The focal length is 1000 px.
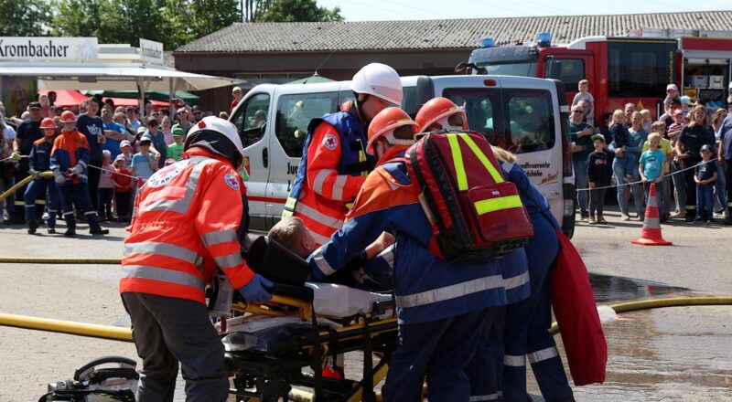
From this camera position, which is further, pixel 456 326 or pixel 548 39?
pixel 548 39

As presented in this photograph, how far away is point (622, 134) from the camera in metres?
17.8

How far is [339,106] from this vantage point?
1135 centimetres

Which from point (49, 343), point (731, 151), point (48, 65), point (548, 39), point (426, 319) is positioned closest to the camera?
point (426, 319)

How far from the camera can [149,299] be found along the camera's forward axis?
4.77 m

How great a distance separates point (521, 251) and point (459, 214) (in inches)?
28.4

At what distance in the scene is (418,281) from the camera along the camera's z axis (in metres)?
4.68

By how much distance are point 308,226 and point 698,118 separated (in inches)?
503

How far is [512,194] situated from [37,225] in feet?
41.3

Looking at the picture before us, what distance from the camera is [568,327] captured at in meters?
5.40

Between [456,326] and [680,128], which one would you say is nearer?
[456,326]

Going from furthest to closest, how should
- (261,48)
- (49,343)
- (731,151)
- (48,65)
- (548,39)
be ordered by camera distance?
(261,48), (48,65), (548,39), (731,151), (49,343)

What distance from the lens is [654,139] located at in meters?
16.7

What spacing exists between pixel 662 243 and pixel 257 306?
10419 millimetres

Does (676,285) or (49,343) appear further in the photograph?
(676,285)

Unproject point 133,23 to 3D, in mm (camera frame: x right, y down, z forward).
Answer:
(-18565, -14188, 79625)

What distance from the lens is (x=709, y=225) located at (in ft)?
55.5

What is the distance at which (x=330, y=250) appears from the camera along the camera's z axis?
4.90 metres

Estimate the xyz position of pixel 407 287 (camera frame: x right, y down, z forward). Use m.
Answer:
(0.20, 0.41, 4.70)

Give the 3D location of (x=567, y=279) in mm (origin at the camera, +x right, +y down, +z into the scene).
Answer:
(1091, 423, 5398)

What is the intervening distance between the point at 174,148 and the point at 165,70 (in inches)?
487

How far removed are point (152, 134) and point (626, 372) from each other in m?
12.3

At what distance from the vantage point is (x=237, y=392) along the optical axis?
510cm
